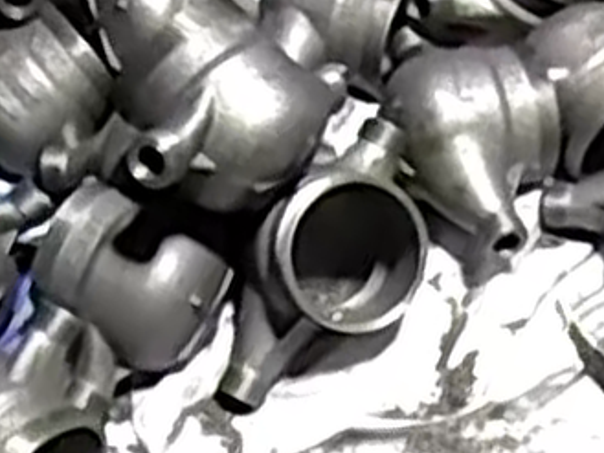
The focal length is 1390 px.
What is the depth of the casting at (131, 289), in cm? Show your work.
Edges: (53, 218), (209, 337)
Actual size: about 10.1 cm
Apparent size = sqrt((209 - 53)^2 + (337 - 218)^2) = 196 px
Depth = focal length * actual size / apparent size = 1390 * 10.1 / 196 = 71.6 cm
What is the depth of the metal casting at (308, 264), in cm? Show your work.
Edges: (214, 399), (414, 199)
Actual size: about 14.8 cm
Apparent size = sqrt((414 - 214)^2 + (399 - 199)^2) = 283 px
Depth = focal length * actual size / apparent size = 1390 * 14.8 / 283 = 72.7 cm
